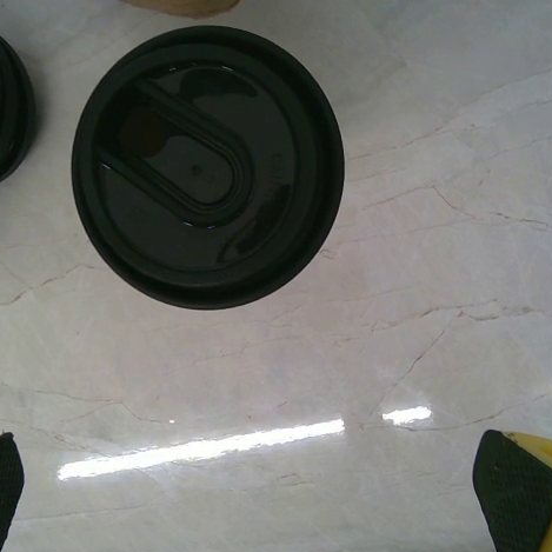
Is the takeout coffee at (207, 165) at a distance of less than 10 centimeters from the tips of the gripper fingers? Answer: Yep
